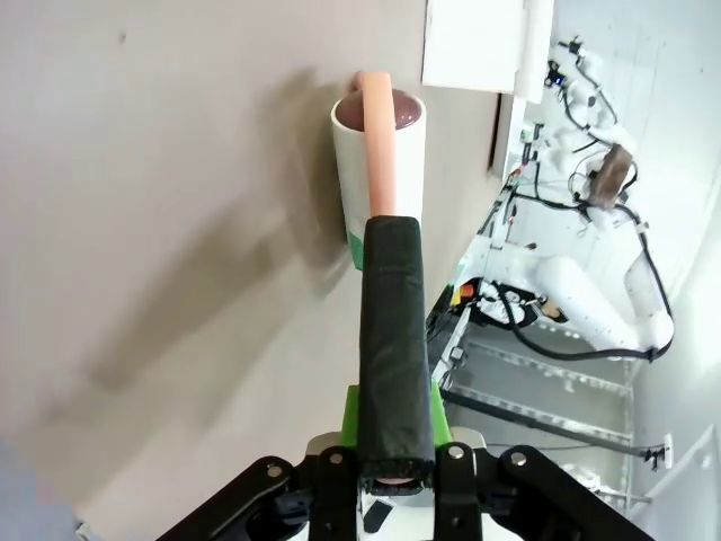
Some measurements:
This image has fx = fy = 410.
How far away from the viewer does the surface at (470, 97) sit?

18.6 inches

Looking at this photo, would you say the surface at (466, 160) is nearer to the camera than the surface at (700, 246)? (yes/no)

yes

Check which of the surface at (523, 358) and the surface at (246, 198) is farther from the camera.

the surface at (523, 358)

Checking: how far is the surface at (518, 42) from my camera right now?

11.5 inches

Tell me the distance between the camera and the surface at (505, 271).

41.1 inches

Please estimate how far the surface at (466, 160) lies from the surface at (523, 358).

151.9 inches

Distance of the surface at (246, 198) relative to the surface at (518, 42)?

11.0 inches

